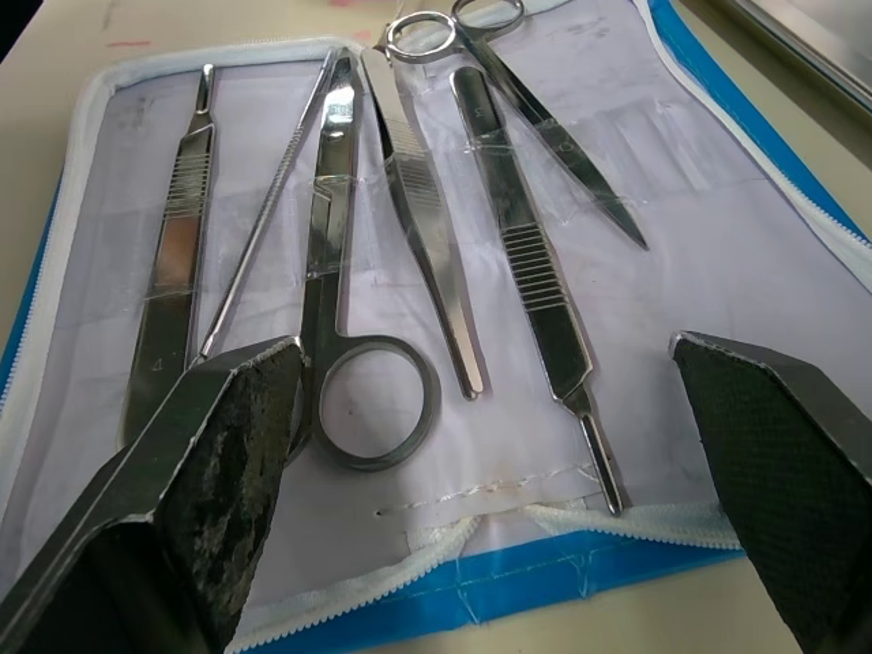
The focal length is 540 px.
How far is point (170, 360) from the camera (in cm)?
10.7
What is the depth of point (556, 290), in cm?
11.0
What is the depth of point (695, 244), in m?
0.11
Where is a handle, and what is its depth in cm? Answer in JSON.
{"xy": [346, 348], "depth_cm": 10.6}
